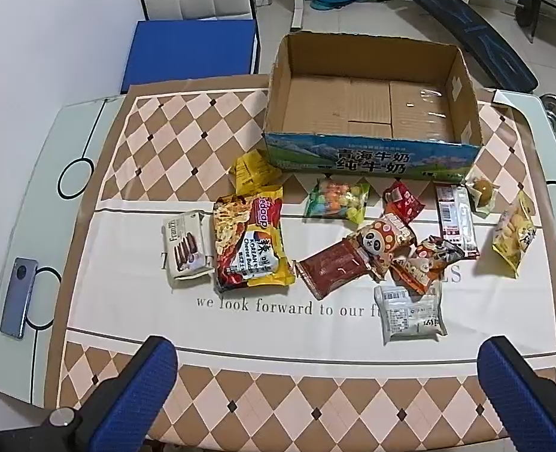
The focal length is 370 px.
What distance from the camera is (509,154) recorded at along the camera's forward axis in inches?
22.85

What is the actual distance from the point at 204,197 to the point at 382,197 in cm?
29.4

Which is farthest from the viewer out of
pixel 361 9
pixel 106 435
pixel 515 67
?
pixel 361 9

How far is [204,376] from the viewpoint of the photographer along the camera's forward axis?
1.594 ft

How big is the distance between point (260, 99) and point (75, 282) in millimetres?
484

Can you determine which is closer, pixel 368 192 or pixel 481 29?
pixel 368 192

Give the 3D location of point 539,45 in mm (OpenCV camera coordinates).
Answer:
(1631, -1192, 1703)

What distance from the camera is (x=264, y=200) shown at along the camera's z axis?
1.836 feet

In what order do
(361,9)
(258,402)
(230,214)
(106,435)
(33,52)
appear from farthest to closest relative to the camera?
(361,9)
(33,52)
(230,214)
(258,402)
(106,435)

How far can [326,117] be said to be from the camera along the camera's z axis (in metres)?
0.644

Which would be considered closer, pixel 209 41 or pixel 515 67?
pixel 209 41

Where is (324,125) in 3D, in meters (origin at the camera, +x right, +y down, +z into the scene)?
(0.081, -0.180, 0.637)

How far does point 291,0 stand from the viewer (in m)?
2.031

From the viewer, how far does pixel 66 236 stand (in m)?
0.622

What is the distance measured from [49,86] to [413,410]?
99.2cm

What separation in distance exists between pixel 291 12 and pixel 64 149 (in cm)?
176.1

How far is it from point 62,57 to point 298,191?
71.3cm

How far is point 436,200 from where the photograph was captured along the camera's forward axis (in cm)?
55.7

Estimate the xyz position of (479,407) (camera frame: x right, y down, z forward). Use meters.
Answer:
(0.276, 0.260, 0.416)

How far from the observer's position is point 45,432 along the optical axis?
0.219ft

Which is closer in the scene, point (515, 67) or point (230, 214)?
point (230, 214)

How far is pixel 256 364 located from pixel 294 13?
2006 millimetres

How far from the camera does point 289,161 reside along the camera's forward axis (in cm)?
58.0
